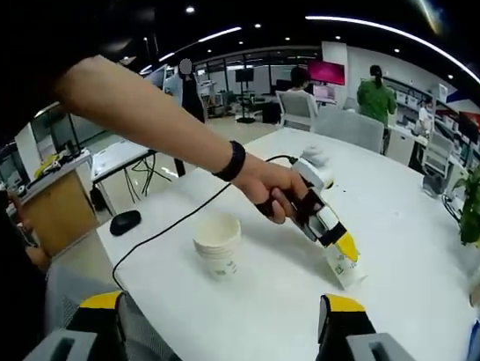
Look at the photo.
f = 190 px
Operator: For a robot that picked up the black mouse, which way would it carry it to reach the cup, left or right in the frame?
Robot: right
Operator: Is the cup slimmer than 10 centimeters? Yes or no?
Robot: yes
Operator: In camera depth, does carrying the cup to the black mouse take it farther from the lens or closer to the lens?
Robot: farther
